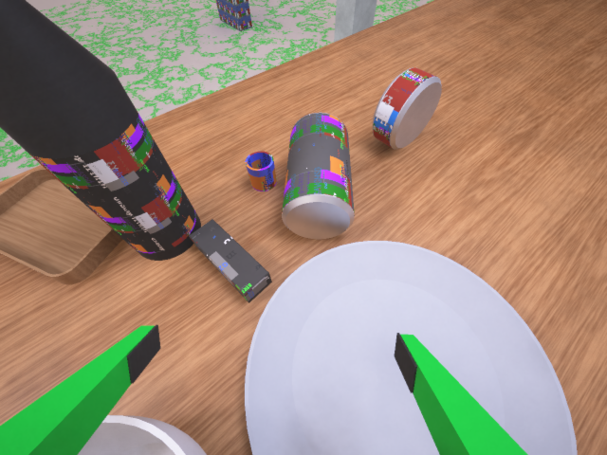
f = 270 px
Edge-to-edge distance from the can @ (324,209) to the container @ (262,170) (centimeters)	1.6
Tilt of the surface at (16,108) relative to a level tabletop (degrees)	64
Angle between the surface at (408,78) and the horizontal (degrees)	14
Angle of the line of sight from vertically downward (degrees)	34
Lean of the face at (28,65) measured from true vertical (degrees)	26
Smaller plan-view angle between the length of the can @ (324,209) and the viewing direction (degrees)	4
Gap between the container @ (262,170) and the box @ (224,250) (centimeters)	6.5
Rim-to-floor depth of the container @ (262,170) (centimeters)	3.0
